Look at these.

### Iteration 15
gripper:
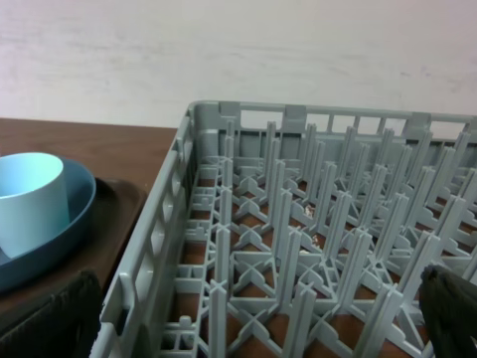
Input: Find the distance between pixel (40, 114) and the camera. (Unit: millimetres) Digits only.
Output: 618

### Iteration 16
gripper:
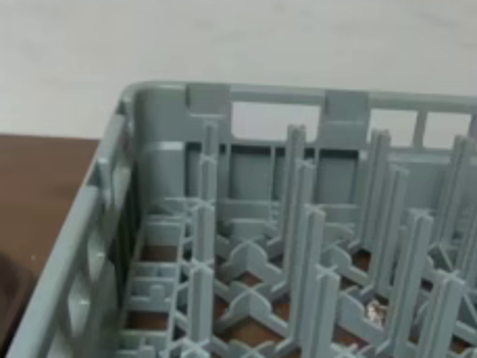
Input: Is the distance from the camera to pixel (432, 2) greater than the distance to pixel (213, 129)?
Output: Yes
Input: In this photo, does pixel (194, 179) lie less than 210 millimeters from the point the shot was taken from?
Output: No
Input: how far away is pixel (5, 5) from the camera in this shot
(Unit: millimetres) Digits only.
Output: 576

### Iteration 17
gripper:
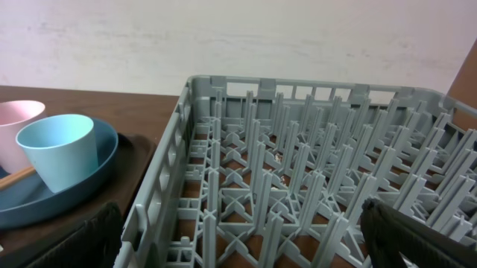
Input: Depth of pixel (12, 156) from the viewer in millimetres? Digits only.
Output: 307
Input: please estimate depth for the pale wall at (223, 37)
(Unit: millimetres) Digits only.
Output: 542
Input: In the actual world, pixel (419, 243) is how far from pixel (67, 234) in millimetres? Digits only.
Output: 98
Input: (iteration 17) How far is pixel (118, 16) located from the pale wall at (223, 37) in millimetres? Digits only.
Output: 230

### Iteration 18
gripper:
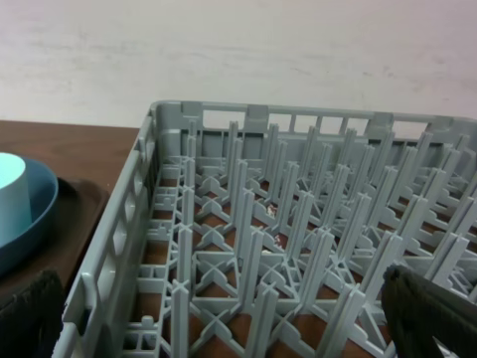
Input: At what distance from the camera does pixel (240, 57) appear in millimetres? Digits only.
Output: 547
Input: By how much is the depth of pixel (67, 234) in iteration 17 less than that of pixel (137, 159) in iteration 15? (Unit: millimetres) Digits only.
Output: 441
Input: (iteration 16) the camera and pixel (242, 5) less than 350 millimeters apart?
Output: No

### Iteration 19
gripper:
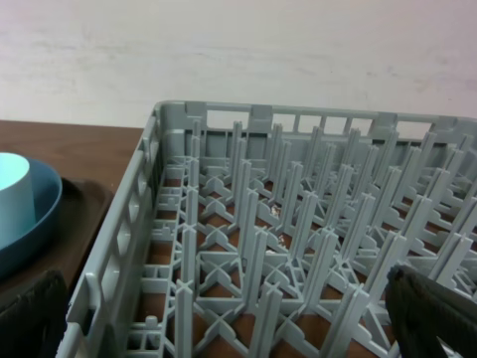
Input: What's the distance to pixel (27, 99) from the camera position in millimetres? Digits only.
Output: 564
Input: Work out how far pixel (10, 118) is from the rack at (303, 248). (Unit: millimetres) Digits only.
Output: 588
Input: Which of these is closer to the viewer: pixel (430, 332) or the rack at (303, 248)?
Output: pixel (430, 332)
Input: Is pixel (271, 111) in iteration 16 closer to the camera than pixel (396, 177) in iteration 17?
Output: No
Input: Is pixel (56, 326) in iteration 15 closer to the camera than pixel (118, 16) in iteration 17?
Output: Yes
